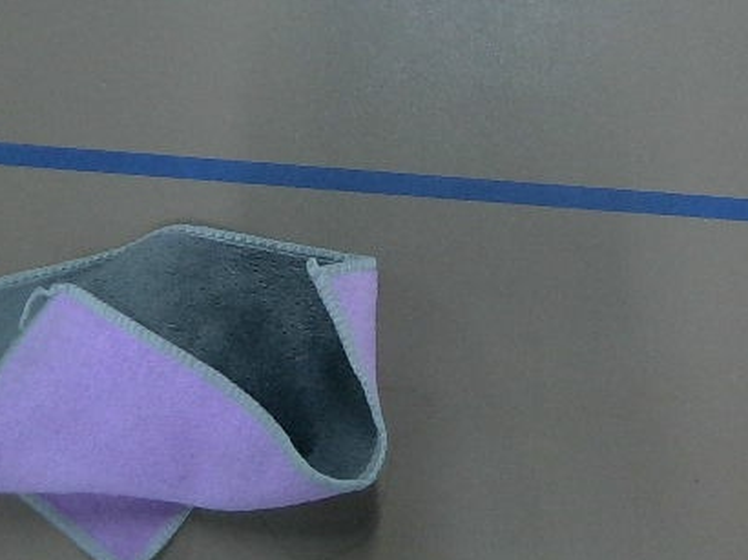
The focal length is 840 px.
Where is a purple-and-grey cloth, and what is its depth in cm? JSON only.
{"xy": [165, 374], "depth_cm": 31.8}
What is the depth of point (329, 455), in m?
0.34
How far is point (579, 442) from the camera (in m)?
0.36
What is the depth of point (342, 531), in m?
0.35
